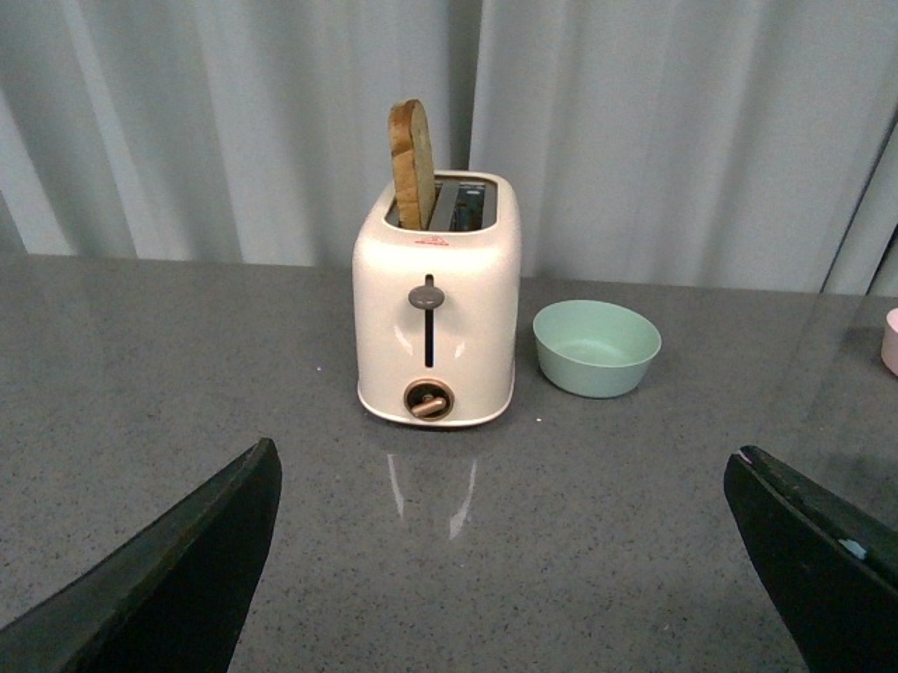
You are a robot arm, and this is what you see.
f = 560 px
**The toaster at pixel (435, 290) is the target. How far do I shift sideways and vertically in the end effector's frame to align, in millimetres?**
Left 17 millimetres; down 89 millimetres.

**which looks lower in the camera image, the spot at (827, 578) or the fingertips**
The spot at (827, 578).

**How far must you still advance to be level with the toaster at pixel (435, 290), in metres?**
Approx. 0.270 metres.

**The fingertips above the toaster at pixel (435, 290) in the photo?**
No.

